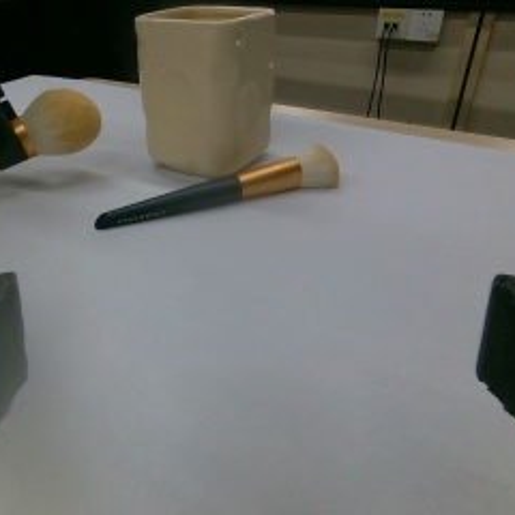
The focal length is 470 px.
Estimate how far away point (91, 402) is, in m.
0.181
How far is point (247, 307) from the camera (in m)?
0.225
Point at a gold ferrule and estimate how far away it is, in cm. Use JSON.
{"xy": [275, 177], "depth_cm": 31.9}
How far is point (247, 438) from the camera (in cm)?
16.5
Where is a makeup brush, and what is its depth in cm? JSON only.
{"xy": [307, 170], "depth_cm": 32.3}
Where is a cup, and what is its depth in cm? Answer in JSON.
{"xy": [207, 43], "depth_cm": 29.2}
